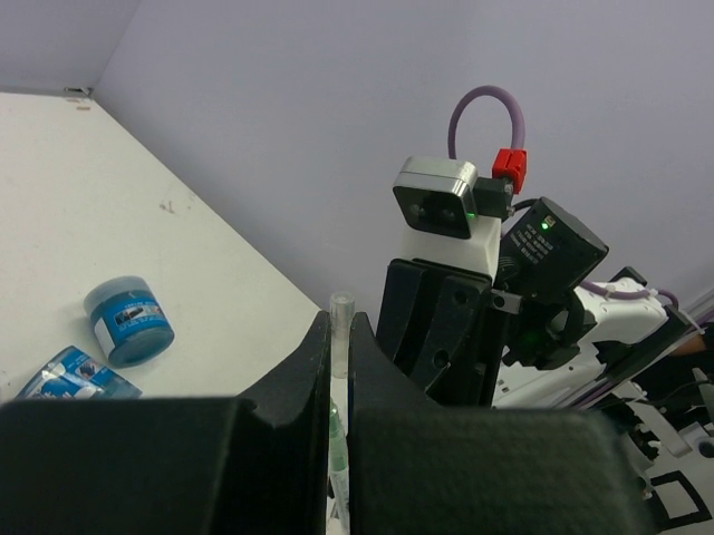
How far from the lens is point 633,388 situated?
759 mm

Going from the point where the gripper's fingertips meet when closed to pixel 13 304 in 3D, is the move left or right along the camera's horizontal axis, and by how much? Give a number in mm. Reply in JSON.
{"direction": "left", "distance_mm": 322}

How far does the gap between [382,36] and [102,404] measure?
0.75 meters

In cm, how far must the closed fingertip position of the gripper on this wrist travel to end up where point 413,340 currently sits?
9.7

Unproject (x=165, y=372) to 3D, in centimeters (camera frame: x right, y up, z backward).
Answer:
(-21.5, -11.1, -47.0)

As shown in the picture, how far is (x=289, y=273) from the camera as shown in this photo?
2.733 feet

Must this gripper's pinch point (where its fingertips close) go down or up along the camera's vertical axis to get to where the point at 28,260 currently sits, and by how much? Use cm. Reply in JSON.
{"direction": "up", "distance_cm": 3.5}

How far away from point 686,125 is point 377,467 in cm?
79.2

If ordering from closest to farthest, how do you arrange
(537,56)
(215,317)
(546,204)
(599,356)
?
(546,204) → (599,356) → (215,317) → (537,56)

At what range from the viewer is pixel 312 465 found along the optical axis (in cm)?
6.0

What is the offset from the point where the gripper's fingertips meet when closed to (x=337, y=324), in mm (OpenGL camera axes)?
(0, 8, 15)

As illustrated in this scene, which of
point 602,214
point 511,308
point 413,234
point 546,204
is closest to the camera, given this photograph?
point 511,308

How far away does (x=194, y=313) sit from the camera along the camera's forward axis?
22.20 inches

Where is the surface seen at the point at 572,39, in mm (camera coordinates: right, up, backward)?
(303, 336, -625)

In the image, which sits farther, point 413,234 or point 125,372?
point 125,372

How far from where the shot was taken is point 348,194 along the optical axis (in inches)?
30.30

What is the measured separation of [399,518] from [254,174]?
31.88 inches

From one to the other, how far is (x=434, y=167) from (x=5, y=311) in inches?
16.34

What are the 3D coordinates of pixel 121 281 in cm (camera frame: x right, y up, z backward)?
(-24.4, -1.1, -43.4)

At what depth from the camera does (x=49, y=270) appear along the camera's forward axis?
459 mm

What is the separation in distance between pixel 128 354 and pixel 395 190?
0.34 metres

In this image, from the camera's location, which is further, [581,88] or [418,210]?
[581,88]

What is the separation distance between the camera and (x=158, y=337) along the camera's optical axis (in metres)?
0.43

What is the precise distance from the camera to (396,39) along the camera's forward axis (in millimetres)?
679

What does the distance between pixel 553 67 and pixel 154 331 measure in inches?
25.45

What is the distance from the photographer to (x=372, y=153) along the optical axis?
2.428 ft

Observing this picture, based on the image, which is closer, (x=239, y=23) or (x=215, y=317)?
(x=215, y=317)
